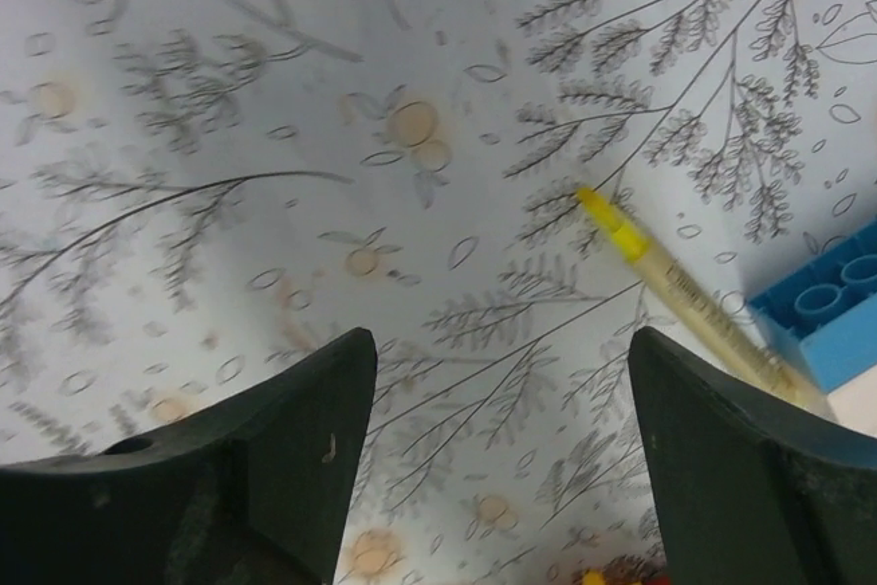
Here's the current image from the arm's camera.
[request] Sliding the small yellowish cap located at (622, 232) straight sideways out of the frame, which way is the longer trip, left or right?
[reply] Left
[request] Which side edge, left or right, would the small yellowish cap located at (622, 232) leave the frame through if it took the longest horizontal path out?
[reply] Left
